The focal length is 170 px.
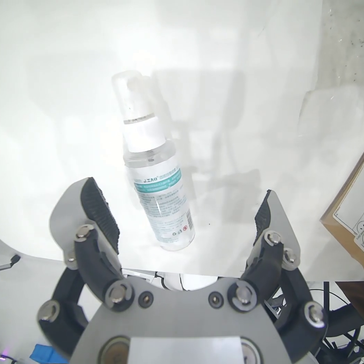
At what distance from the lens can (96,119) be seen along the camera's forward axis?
0.423 feet

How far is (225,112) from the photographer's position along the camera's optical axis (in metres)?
0.13

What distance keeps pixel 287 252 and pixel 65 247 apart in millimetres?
117

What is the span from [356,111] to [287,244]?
13.0 cm

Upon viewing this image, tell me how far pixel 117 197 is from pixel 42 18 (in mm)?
143

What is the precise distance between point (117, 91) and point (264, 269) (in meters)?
0.12

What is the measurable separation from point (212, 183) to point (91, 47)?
13.9cm

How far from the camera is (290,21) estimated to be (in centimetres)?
9.7

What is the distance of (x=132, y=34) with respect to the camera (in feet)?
0.34

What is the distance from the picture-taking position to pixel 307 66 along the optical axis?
0.358ft

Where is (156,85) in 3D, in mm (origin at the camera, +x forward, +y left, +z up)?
(118, 18, 69)

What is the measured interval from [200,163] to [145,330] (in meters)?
0.12

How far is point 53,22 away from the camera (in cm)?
9.7

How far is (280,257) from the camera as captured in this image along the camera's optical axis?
0.08 metres

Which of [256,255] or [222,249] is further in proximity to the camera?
[222,249]

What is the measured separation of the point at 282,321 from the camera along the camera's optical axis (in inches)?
2.63

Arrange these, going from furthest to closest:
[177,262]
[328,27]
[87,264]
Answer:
1. [177,262]
2. [328,27]
3. [87,264]

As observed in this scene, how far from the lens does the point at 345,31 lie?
0.10 meters

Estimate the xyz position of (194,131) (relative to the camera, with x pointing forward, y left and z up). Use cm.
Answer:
(13.4, -1.0, 4.1)

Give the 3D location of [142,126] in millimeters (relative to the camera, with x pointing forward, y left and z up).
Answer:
(109, 26, 36)

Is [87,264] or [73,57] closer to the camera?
[87,264]

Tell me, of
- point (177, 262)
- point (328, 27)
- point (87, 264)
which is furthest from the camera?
point (177, 262)

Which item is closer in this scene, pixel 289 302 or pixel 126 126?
pixel 289 302
